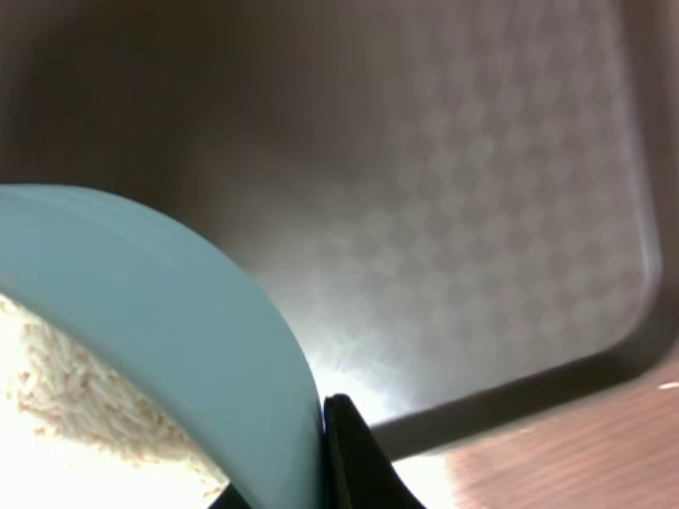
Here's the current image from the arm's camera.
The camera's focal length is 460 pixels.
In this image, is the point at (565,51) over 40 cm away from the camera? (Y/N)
N
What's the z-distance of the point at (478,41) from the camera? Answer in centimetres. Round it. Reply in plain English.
The estimated depth of the point at (478,41) from the camera is 20 cm.
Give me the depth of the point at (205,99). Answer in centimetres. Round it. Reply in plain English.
The z-distance from the camera to the point at (205,99) is 18 cm.
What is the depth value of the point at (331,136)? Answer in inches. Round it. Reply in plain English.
The point at (331,136) lies at roughly 8 in from the camera.
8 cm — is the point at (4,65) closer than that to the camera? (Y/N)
N
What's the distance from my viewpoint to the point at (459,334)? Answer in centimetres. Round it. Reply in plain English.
The point at (459,334) appears at a camera distance of 22 cm.
